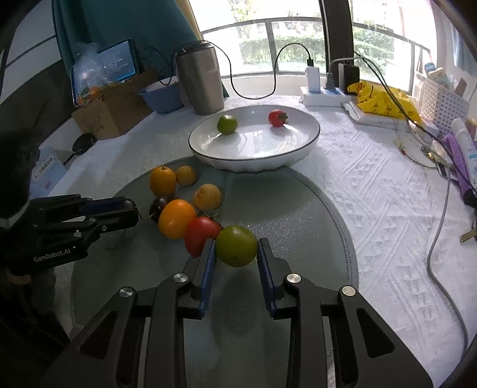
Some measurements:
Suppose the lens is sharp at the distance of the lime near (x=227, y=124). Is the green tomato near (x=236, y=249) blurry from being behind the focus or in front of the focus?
in front of the focus
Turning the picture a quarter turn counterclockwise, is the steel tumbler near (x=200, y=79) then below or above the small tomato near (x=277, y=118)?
below
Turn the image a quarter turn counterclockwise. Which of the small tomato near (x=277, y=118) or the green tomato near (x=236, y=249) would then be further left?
the small tomato
